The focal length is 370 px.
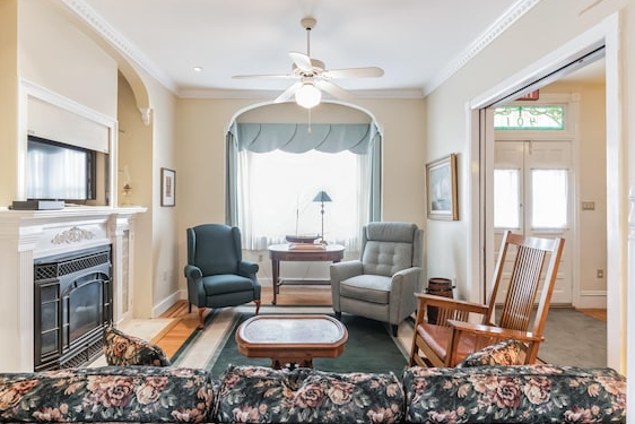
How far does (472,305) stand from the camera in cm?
251

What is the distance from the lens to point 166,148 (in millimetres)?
4293

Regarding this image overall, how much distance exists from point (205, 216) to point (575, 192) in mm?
4506

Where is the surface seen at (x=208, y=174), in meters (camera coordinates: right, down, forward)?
(-1.41, -0.49, 4.73)

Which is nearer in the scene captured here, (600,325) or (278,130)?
(600,325)

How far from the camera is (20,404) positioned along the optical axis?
1.00 m

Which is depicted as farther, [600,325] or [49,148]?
[600,325]

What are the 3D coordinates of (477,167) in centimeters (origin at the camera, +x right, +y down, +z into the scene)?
(145, -40, 340)

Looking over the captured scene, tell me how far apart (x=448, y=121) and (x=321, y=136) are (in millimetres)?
1845

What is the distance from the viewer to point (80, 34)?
110 inches

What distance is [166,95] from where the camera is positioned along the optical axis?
4.26 m

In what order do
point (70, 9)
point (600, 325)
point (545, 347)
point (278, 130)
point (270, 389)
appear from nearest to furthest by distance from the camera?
1. point (270, 389)
2. point (70, 9)
3. point (545, 347)
4. point (600, 325)
5. point (278, 130)

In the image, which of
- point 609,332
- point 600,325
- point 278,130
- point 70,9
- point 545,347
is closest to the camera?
point 609,332

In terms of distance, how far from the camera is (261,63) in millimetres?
3701

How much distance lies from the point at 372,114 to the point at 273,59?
65.3 inches

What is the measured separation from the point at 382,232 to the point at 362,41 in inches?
79.9

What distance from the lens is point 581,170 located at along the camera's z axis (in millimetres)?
4477

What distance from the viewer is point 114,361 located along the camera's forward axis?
4.26ft

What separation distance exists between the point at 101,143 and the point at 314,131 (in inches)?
111

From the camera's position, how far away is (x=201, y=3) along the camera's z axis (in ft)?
8.32

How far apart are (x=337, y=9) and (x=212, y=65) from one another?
5.36 ft

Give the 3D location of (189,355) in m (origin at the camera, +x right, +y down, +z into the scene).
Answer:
(-1.06, 1.18, 3.05)

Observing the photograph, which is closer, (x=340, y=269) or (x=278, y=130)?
(x=340, y=269)
